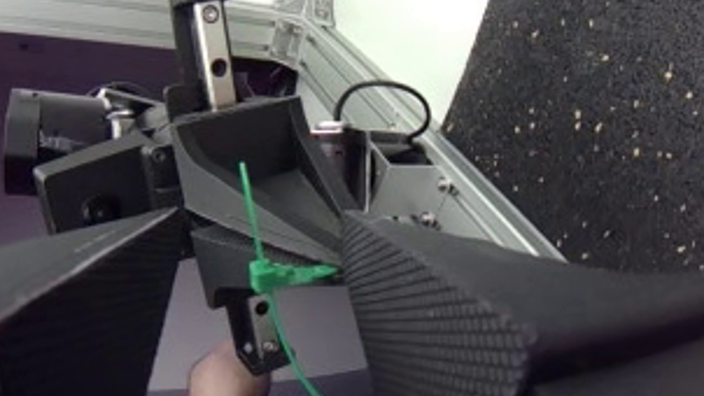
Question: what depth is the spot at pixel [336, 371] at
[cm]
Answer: I'd estimate 158.7 cm.

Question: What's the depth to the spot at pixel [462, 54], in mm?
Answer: Depth: 513 mm.

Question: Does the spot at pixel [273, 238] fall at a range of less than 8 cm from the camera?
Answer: no

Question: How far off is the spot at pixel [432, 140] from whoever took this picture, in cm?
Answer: Somewhere near 51.5 cm.

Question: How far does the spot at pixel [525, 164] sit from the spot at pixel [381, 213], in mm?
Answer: Straight line: 143 mm.

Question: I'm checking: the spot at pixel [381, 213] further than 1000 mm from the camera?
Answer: no

